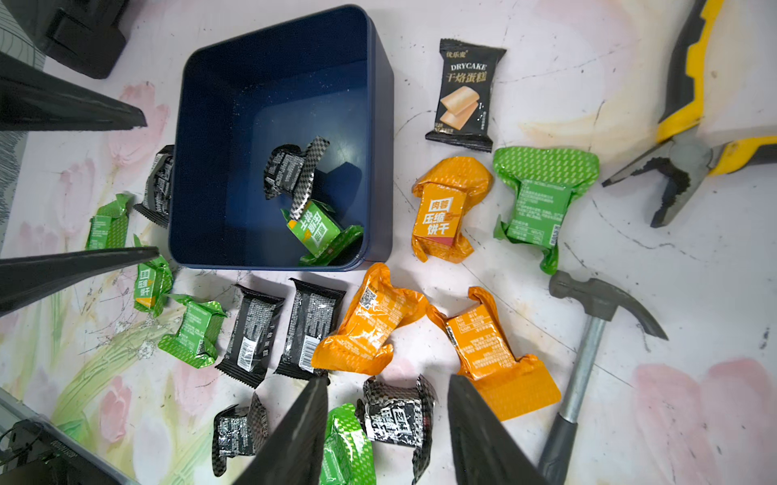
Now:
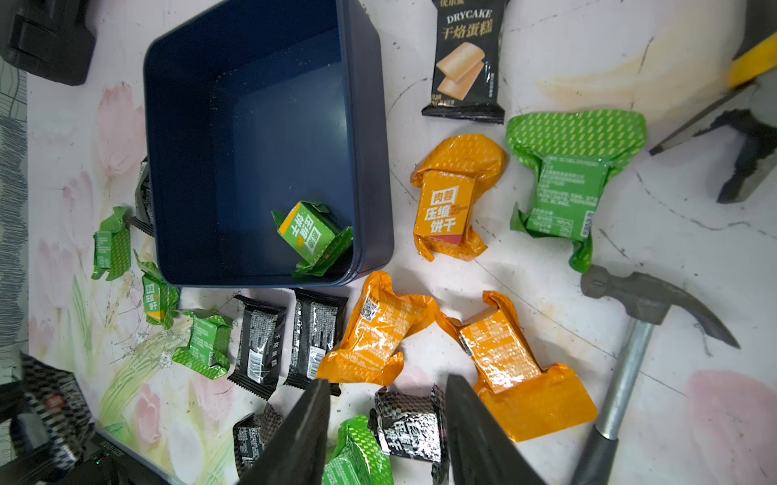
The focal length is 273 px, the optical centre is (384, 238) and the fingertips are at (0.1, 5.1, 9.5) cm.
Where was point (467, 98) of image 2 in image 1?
[464, 128]
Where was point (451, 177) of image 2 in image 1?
[447, 189]
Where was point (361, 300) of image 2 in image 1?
[361, 289]
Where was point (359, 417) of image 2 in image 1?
[346, 406]
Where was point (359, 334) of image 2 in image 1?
[356, 320]
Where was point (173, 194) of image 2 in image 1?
[190, 183]
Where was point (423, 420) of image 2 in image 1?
[409, 407]
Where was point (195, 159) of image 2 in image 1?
[214, 155]
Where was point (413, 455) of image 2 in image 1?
[396, 440]
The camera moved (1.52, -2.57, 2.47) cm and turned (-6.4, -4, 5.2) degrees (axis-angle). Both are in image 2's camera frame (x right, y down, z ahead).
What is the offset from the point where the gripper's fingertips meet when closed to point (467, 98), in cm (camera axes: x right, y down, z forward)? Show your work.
Match in image 1: (464, 128)
Lens distortion: small
With the camera's turn undone = (464, 128) rotated by (6.4, 4, -5.2) degrees = (478, 79)
Shift in y = 79 - 98 = -19 px
Pixels from centre = 79 - 238 = -159 px
Depth = (focal length · move down - pixels from centre · move ahead) / shift = (273 · (-2.57) - (-159) · 2.47) / (-19) = (-701.61 - (-392.73)) / (-19) = -308.88 / (-19) = 16.3 cm
Right of the camera ≈ 5.0 cm
Down from the camera ≈ -7.8 cm
Offset = (right, down, depth) - fingertips = (5.0, -7.8, 16.3) - (0.1, 5.1, 9.5) = (4.9, -12.9, 6.8) cm
Would closing now pinch that exact spot? no
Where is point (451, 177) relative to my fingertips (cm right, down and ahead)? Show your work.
Match in image 1: (447, 189)
Lens distortion: small
With the camera's turn undone = (447, 189) rotated by (6.4, 4, -5.2) degrees = (463, 149)
Shift in y = 149 - 177 = -28 px
Pixels from centre = 149 - 238 = -89 px
Depth = (focal length · move down - pixels from centre · move ahead) / shift = (273 · (-2.57) - (-89) · 2.47) / (-28) = (-701.61 - (-219.83)) / (-28) = -481.78 / (-28) = 17.2 cm
Right of the camera ≈ 4.2 cm
Down from the camera ≈ -3.6 cm
Offset = (right, down, depth) - fingertips = (4.2, -3.6, 17.2) - (0.1, 5.1, 9.5) = (4.1, -8.7, 7.7) cm
Would closing now pinch that exact spot? no
